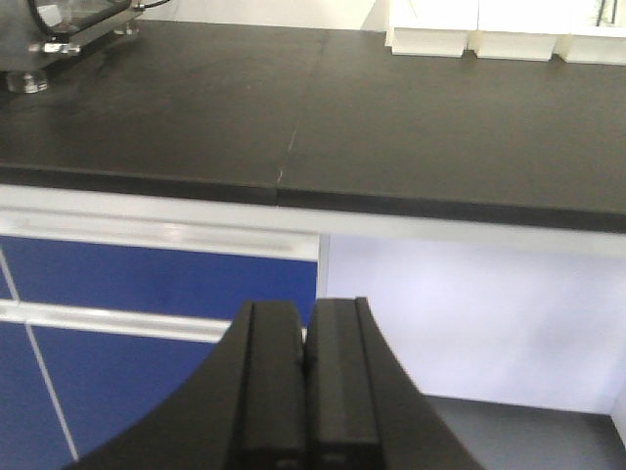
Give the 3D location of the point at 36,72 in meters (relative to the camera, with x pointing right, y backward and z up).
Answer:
(-0.386, -0.705, 0.204)

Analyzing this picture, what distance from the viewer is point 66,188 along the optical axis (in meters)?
0.524

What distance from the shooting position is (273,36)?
1.020m

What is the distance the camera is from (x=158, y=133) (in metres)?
0.590

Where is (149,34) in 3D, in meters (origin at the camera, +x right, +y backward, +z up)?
(-0.317, -1.002, 0.368)

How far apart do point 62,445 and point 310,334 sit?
886 millimetres

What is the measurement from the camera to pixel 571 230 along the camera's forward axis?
0.460 metres

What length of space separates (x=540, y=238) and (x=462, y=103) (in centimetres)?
30.2

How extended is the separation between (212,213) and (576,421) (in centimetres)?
102.4

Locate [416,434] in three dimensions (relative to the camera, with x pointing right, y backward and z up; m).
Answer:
(0.016, -0.070, -0.032)

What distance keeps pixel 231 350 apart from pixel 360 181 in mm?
416

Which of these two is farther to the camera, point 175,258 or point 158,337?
point 158,337

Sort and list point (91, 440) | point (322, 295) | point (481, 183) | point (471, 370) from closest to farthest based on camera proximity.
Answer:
point (481, 183) → point (322, 295) → point (91, 440) → point (471, 370)

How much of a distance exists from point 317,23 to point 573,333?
0.854m

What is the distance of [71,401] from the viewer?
74.2 centimetres

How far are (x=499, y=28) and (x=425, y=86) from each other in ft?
0.748

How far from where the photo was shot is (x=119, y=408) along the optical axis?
73.5cm

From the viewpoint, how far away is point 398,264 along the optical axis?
934 millimetres

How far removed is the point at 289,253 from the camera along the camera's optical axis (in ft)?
1.785

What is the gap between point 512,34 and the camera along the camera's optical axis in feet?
2.846

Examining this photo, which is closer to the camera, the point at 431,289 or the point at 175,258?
the point at 175,258

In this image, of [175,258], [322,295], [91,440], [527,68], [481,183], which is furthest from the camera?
[527,68]
